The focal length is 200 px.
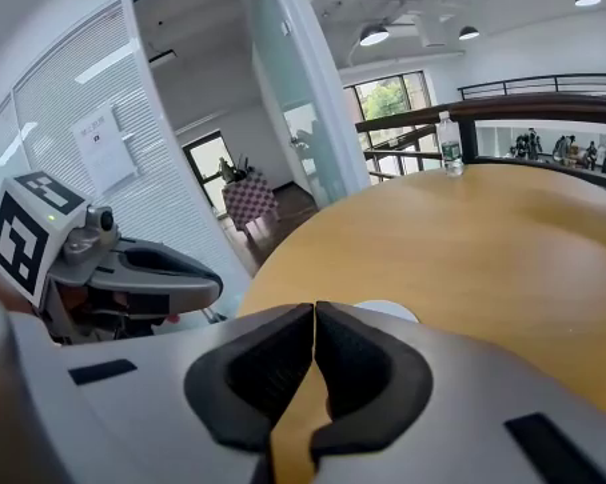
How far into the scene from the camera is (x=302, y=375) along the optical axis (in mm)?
106

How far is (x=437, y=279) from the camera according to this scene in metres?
0.325

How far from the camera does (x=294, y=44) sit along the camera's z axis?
89.1 centimetres

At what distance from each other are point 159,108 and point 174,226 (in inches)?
27.32

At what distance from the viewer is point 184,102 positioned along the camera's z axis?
9.644 ft

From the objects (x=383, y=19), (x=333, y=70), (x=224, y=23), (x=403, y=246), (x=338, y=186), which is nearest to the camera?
(x=403, y=246)

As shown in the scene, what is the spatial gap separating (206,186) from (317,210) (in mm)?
2557

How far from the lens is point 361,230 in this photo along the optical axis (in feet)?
1.838

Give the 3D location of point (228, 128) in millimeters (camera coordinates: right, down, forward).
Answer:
(-1507, -2170, 3451)

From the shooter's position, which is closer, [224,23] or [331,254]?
[331,254]

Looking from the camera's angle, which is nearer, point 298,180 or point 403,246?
point 403,246

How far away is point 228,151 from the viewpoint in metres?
3.654

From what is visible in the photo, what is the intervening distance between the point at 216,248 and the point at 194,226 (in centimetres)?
20.3

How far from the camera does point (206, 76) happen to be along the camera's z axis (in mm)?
2812

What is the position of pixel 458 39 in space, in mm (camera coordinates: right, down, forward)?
(4051, -5068, 2653)

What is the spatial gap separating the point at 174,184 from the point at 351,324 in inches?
50.51

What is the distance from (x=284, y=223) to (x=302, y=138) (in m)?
1.360

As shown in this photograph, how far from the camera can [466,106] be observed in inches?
19.54

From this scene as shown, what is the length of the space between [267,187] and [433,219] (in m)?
2.596

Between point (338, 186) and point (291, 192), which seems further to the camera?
point (291, 192)

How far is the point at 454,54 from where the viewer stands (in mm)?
3300

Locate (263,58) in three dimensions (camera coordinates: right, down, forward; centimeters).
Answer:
(-44.0, -181.2, 149.1)

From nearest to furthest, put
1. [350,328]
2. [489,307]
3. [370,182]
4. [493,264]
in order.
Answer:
[350,328], [489,307], [493,264], [370,182]
